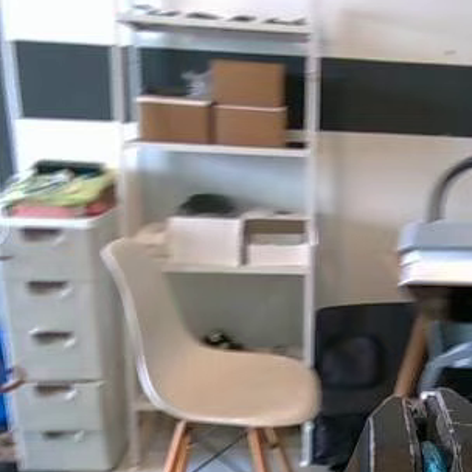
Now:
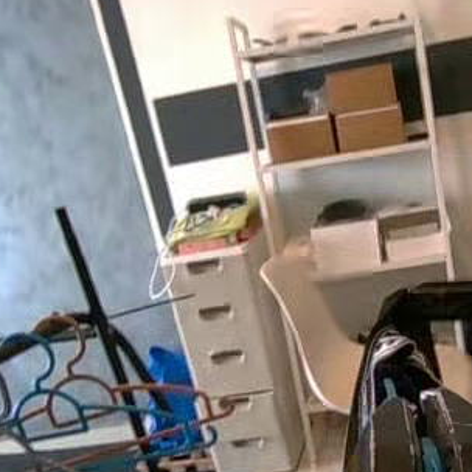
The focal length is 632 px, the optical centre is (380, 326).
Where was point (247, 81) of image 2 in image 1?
[125, 47]
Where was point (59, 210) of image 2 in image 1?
out of view
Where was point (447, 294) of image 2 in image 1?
moved
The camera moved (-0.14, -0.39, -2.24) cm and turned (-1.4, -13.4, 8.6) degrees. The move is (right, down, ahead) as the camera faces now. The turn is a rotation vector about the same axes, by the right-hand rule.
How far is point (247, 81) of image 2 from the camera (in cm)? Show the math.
In image 1: (125, 47)
Lens distortion: small
Without the rotation = (125, 47) rotated by (1.4, 13.4, -8.6) degrees = (246, 77)
Disparity in y = 77 - 81 = -4 px, too small to triangulate
Depth by eye ≈ 176.2 cm
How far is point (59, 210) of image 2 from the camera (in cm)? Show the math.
In image 1: out of view, so can't triangulate
Depth by eye ≈ 82.5 cm
